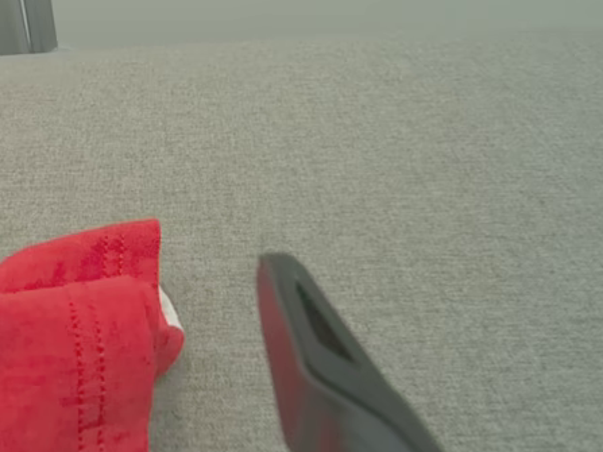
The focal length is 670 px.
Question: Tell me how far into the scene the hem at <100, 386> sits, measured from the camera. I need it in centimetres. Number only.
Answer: 14.9

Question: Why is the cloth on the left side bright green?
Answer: It isn't green; it's red.

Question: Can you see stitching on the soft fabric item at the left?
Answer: Yes, there are stitched lines.

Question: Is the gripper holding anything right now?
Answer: No, the gripper doesn't appear to be holding anything.

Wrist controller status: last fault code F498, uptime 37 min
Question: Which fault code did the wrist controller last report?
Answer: The wrist controller last reported fault code F498.

